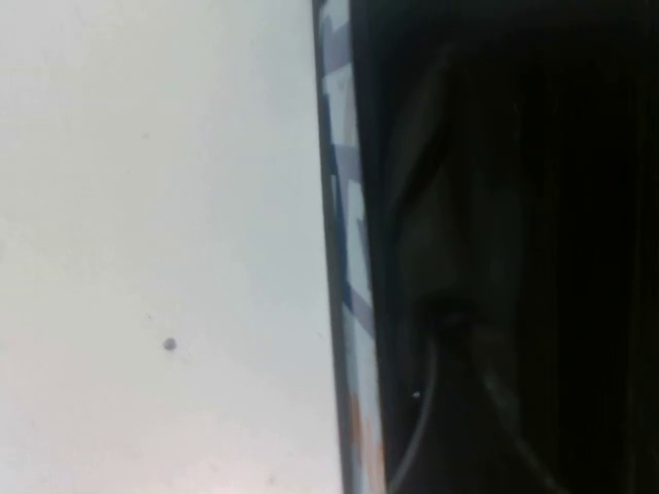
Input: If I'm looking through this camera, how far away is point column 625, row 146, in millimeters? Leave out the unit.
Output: 157
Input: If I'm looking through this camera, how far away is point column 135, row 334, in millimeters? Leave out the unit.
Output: 162
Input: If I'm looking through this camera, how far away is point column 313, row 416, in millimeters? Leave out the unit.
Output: 173
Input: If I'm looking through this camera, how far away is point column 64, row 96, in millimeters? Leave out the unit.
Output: 150
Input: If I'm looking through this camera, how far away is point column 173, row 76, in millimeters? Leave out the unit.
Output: 152
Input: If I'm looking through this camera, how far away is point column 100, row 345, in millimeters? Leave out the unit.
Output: 161
